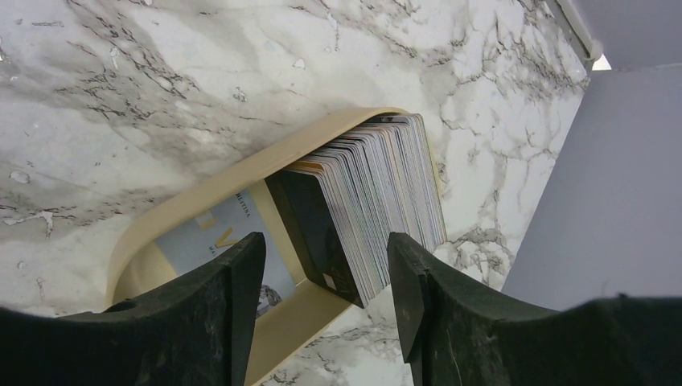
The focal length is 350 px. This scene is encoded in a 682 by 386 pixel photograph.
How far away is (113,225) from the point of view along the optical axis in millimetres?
168

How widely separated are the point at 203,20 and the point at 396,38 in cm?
12.6

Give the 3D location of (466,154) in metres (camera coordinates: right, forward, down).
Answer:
(0.108, 0.305, -0.036)

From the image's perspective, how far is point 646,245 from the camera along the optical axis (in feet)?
1.110

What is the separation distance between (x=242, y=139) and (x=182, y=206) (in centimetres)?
5.3

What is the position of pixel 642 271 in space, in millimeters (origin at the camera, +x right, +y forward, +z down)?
(290, 333, 74)

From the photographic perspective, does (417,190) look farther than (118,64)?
Yes

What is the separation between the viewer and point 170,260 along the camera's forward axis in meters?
0.182

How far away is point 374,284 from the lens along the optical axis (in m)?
0.193

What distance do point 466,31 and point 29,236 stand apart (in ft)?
0.988

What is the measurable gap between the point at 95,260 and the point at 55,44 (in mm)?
97

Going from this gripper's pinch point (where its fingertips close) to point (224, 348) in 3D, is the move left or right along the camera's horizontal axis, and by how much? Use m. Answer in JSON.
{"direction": "left", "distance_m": 0.025}

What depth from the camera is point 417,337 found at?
9.7cm

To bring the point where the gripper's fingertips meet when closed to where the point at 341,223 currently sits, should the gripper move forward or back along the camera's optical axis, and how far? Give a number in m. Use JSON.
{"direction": "forward", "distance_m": 0.023}

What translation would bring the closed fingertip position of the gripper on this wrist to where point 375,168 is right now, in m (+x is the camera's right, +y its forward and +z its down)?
(0.023, 0.026, -0.032)

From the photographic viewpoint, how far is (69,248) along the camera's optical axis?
0.161m

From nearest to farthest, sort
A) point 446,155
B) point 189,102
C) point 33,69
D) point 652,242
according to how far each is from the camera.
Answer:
point 33,69 < point 189,102 < point 446,155 < point 652,242

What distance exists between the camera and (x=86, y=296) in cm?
16.9

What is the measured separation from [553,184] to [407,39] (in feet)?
0.911

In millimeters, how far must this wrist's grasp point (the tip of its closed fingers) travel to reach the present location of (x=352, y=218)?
29

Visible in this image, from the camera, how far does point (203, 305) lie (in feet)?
0.261

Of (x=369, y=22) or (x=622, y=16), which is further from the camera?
(x=622, y=16)

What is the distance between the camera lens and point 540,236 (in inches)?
15.93

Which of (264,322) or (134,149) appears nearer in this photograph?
(134,149)

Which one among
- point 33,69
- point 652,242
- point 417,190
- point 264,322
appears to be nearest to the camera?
point 33,69

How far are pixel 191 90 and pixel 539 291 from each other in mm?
404

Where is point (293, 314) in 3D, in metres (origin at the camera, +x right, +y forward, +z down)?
(-0.031, 0.217, 0.074)
